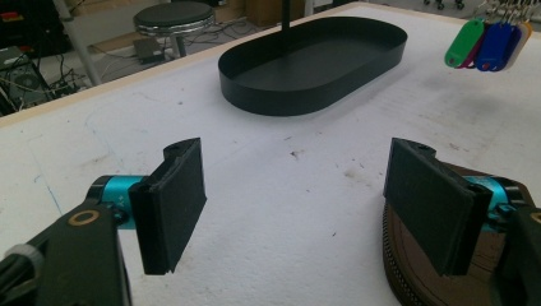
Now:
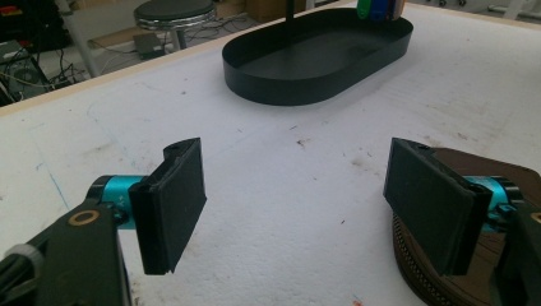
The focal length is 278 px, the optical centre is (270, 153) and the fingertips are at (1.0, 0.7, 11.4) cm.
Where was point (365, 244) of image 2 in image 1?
[355, 256]
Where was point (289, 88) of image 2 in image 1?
[283, 99]
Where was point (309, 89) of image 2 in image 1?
[304, 99]
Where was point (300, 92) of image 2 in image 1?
[295, 102]
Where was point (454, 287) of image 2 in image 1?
[433, 297]
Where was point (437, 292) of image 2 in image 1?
[419, 302]
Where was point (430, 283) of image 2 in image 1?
[413, 293]
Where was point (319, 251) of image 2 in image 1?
[310, 264]
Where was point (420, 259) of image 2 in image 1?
[407, 273]
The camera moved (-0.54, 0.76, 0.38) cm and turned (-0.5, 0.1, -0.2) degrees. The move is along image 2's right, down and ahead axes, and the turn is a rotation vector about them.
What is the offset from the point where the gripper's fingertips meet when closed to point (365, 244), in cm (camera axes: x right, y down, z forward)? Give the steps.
In image 1: (355, 256)
Lens distortion: small
Without the rotation = (355, 256) rotated by (0.5, -0.1, 0.2) degrees = (354, 253)
Disparity in x = 354 − 365 = -11 px
Pixels from centre = 354 − 270 = 84 px
Depth = (focal length × move right − pixels from centre × move ahead) / disparity = (278 × (-0.54) − 84 × 0.38) / (-11) = (-150.12 − 31.92) / (-11) = -182.04 / (-11) = 16.5 cm
Right of the camera = (x − centre x) × depth / focal length = (365 − 270) × 16.5 / 278 = 5.6 cm
Down from the camera = (y − centre y) × depth / focal length = (244 − 153) × 16.5 / 278 = 5.4 cm
Offset = (right, down, depth) − fingertips = (5.6, 5.4, 16.5) − (1.0, 0.7, 11.4) = (4.6, 4.7, 5.1) cm
Between the fingers? no
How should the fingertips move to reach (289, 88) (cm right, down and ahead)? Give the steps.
In image 1: (283, 99)
Lens distortion: small
Without the rotation = (283, 99) rotated by (0.5, -0.1, 0.2) degrees = (283, 97)
Disparity in y = 97 − 88 = 9 px, too small to triangulate
Depth by eye ≈ 27.4 cm
Right of the camera = (x − centre x) × depth / focal length = (289 − 270) × 27.4 / 278 = 1.9 cm
Down from the camera = (y − centre y) × depth / focal length = (88 − 153) × 27.4 / 278 = -6.4 cm
Offset = (right, down, depth) − fingertips = (1.9, -6.4, 27.4) − (1.0, 0.7, 11.4) = (0.9, -7.1, 16.0) cm
Between the fingers? no
